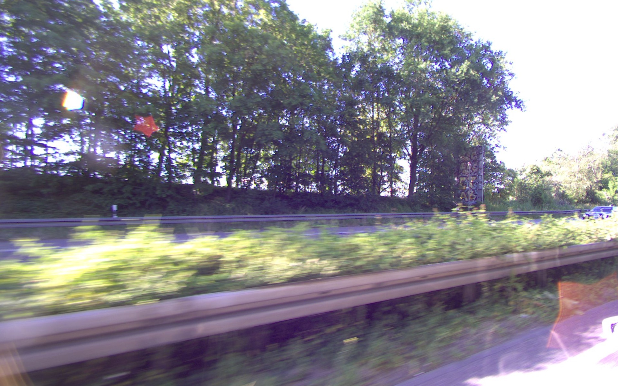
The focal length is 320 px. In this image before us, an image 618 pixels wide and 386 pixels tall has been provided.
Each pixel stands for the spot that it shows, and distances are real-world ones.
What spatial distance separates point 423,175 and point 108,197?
23.4 m

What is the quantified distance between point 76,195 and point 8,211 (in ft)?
8.86

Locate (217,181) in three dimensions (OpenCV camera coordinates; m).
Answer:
(-5.72, -0.83, 19.37)

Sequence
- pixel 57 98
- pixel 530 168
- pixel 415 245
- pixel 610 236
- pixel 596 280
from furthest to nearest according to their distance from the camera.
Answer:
pixel 530 168, pixel 57 98, pixel 610 236, pixel 596 280, pixel 415 245

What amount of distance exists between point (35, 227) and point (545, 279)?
17.7m

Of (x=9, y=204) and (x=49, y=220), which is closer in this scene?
(x=49, y=220)

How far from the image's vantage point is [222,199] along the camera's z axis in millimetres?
20289

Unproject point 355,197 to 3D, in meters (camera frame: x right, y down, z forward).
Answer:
(3.84, 0.19, 27.32)

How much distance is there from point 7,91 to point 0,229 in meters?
5.58

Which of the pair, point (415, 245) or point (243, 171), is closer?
point (415, 245)

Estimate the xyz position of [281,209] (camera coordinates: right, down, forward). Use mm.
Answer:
(-1994, 918, 20820)

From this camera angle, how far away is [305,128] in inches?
710

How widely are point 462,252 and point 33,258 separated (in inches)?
408

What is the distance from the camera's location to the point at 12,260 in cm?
826

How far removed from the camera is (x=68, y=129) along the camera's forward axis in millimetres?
15816

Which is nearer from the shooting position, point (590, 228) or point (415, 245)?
point (415, 245)

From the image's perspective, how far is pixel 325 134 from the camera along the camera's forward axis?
23.4m

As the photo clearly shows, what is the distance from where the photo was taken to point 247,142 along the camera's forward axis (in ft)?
59.4

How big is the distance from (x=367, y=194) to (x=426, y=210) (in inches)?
179

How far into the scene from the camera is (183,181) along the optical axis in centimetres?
2140

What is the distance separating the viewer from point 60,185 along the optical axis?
17.4m

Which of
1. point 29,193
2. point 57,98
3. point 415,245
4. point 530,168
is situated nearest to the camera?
point 415,245

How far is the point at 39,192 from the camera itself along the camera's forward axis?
53.4ft
